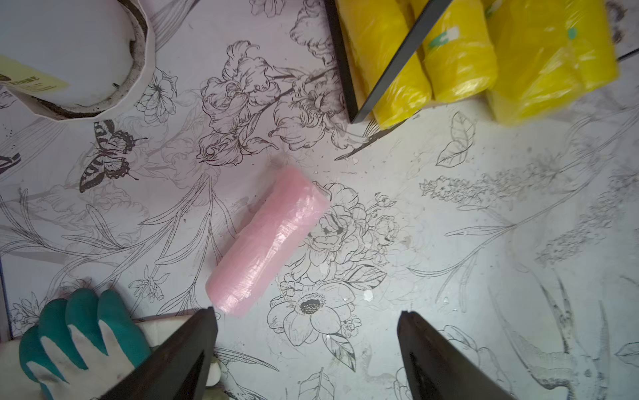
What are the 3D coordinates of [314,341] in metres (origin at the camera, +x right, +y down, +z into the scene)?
(0.006, 0.152, 0.249)

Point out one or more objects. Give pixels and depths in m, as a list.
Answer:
- work glove (69,342): 0.217 m

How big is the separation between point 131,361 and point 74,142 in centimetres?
23.4

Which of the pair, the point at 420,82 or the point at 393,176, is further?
the point at 393,176

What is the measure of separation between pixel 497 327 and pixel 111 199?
1.503ft

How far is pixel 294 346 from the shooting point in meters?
0.249

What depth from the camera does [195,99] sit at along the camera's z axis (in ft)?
0.859

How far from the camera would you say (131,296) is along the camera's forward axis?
9.81 inches

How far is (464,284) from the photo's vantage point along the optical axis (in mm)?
256

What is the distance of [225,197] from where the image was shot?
0.257 meters

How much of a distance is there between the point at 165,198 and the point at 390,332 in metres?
0.290

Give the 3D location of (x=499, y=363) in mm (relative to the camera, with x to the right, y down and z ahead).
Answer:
(215, 176, 252)

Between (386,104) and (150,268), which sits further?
(150,268)

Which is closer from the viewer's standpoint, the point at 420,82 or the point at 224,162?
the point at 420,82

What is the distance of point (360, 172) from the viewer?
26.1 cm

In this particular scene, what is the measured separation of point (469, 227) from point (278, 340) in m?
0.249

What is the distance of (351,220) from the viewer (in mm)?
257

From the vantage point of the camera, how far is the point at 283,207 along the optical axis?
0.213 meters
